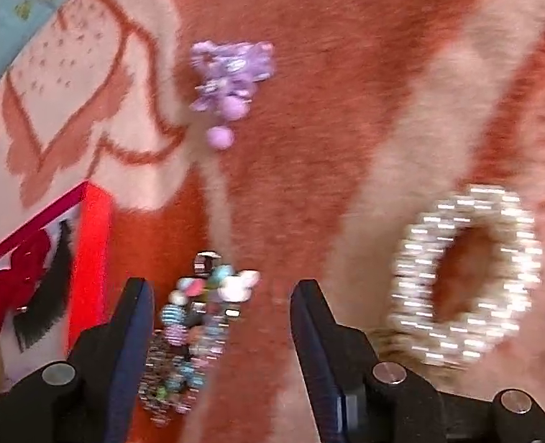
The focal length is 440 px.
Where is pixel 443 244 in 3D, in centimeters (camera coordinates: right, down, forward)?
(6.3, 1.0, 15.5)

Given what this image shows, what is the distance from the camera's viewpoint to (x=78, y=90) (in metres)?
0.454

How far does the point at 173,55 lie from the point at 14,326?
0.961 ft

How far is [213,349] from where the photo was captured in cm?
22.1

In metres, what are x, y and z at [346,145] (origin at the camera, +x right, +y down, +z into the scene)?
(0.037, -0.037, 0.215)

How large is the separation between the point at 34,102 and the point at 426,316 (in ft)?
1.754

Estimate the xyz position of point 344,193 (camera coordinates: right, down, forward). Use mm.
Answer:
(34, -13, 206)

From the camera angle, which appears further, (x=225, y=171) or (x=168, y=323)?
(x=225, y=171)

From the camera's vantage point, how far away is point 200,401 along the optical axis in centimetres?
21.4

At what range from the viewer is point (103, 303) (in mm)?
296

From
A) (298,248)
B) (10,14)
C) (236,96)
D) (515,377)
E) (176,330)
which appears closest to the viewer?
(515,377)

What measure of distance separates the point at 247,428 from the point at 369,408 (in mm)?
118

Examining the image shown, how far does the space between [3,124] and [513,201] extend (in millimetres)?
615

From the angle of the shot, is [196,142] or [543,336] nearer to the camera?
[543,336]

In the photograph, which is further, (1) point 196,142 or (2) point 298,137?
(1) point 196,142

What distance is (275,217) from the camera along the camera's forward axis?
0.234 m

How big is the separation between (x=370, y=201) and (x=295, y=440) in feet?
0.347

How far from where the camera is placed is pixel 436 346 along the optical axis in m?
0.134

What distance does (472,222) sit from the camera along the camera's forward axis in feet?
0.488

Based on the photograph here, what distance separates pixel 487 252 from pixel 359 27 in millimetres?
159

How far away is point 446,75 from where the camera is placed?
0.612ft

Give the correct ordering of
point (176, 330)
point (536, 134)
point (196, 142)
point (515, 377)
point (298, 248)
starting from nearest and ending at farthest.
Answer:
point (515, 377), point (536, 134), point (298, 248), point (176, 330), point (196, 142)

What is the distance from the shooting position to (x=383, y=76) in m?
0.217
